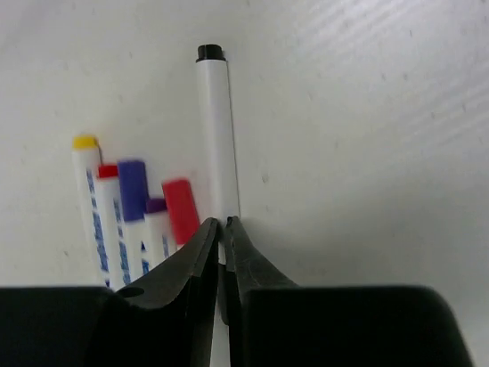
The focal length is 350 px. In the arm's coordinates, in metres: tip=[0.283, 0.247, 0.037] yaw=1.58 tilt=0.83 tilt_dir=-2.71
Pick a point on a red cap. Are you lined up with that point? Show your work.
Red cap: at (183, 216)
Where the gripper would land if lowered vertically: (235, 218)
Error right in the image ≈ -0.022 m
Error up in the image ≈ 0.000 m
Image right, in the arm's axes = (cos(yaw), sin(yaw)) = (cos(1.58), sin(1.58)) = (-0.009, 1.000)
Image up, in the arm's axes = (-sin(yaw), cos(yaw)) = (-1.000, -0.009)
Move = error right × image right + error up × image up = -0.022 × (-0.009, 1.000) + 0.000 × (-1.000, -0.009) = (0.000, -0.022) m
Goal = tip + move = (0.283, 0.247) + (0.000, -0.022) = (0.283, 0.225) m
Length of the move = √(0.000² + (-0.022)²) = 0.022 m
Lined up (within 0.02 m)? 0.022 ≥ 0.02, so no
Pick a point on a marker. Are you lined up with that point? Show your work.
Marker: at (86, 159)
Where the gripper would land if lowered vertically: (235, 218)
Error right in the image ≈ -0.081 m
Error up in the image ≈ 0.026 m
Image right, in the arm's axes = (cos(yaw), sin(yaw)) = (cos(1.58), sin(1.58)) = (-0.009, 1.000)
Image up, in the arm's axes = (-sin(yaw), cos(yaw)) = (-1.000, -0.009)
Move = error right × image right + error up × image up = -0.081 × (-0.009, 1.000) + 0.026 × (-1.000, -0.009) = (-0.025, -0.081) m
Goal = tip + move = (0.283, 0.247) + (-0.025, -0.081) = (0.258, 0.166) m
Length of the move = √((-0.025)² + (-0.081)²) = 0.085 m
Lined up (within 0.02 m)? 0.085 ≥ 0.02, so no
